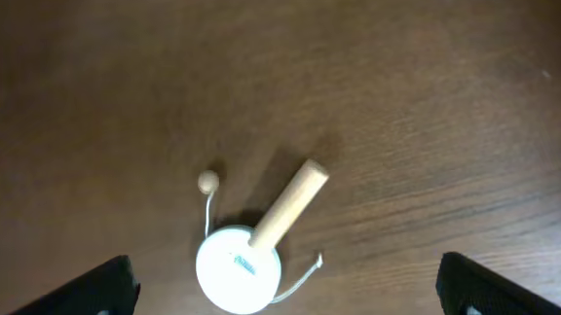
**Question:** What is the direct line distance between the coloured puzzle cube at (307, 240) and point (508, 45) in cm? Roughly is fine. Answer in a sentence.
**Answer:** No coloured puzzle cube in view, so I can't say.

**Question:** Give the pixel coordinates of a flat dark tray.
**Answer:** There isn't a flat dark tray in this view.

